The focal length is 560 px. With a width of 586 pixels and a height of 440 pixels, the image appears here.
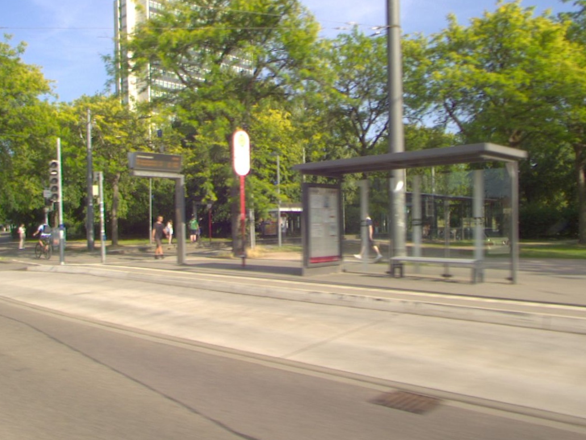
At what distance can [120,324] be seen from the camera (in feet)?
27.4

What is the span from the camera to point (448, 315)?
8258 mm

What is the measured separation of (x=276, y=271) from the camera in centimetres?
1428

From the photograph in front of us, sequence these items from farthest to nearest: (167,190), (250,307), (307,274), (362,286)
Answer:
(167,190)
(307,274)
(362,286)
(250,307)

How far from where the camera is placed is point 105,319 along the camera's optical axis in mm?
8887

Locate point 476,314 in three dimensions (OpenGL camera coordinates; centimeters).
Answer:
(255, -128, -801)

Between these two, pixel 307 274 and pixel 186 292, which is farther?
pixel 307 274

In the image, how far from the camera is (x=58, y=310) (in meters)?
9.91

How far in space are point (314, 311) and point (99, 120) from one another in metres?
29.5

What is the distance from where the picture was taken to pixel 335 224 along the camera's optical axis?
13486 millimetres

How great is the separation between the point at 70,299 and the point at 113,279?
2903 mm

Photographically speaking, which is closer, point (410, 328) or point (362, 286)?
point (410, 328)

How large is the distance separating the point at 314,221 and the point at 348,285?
2.33m

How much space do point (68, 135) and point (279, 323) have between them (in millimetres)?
29259

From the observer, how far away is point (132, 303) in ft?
33.8

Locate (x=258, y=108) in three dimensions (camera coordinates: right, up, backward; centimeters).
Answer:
(-134, 398, -2079)

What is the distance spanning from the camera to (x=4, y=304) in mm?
10636

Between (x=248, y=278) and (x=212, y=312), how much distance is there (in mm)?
3097

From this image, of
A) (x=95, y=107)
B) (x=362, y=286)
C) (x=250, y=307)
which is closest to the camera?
(x=250, y=307)

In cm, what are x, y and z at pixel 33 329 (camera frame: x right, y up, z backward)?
(-390, -158, -809)

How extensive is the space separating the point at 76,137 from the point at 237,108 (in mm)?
18718

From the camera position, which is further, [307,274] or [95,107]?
[95,107]

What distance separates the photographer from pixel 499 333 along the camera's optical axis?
23.7 feet
